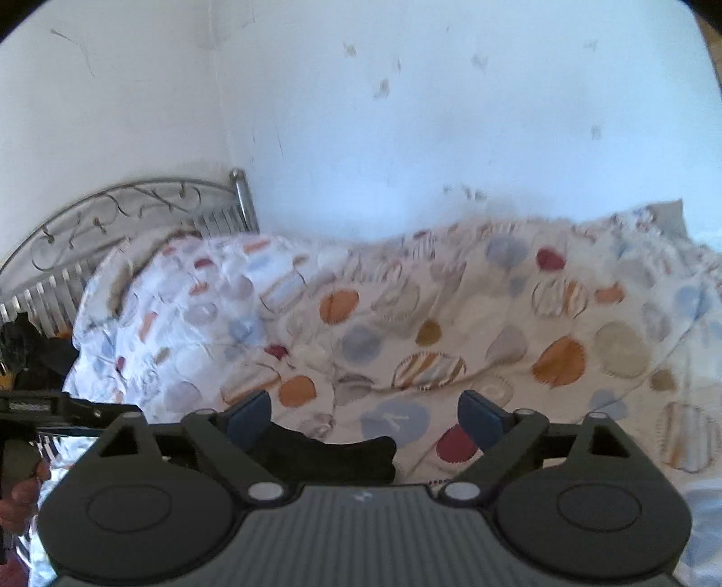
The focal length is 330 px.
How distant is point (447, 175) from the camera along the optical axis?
47.00 inches

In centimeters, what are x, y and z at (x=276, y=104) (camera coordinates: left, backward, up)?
(43.6, -139.7, 104.3)

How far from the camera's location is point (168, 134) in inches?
51.23

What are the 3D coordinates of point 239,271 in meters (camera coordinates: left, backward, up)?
(0.242, -0.620, 0.082)

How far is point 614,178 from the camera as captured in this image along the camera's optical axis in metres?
0.858

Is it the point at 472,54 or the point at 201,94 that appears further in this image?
the point at 201,94

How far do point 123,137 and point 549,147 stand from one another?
5.898 feet

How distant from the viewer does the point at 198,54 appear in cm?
132.5

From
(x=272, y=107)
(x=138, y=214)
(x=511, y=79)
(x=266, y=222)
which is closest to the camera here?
(x=511, y=79)

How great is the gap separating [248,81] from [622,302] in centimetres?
187.8

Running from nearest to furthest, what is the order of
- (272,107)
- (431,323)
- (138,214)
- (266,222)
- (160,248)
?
(431,323), (160,248), (138,214), (272,107), (266,222)

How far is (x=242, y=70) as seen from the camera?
4.510ft

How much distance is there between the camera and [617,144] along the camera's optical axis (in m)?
0.798

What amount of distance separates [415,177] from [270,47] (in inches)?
41.11

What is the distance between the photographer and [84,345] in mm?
590

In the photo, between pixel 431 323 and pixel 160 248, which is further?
pixel 160 248

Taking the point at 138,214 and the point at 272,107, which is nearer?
the point at 138,214

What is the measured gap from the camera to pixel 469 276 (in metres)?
0.431

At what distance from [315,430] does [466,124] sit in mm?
1179

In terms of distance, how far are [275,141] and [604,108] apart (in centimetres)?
148.2

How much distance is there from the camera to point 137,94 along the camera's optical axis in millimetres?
1090

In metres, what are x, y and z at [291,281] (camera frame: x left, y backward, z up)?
(0.126, -0.572, 0.056)

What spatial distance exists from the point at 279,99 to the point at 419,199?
0.886 meters
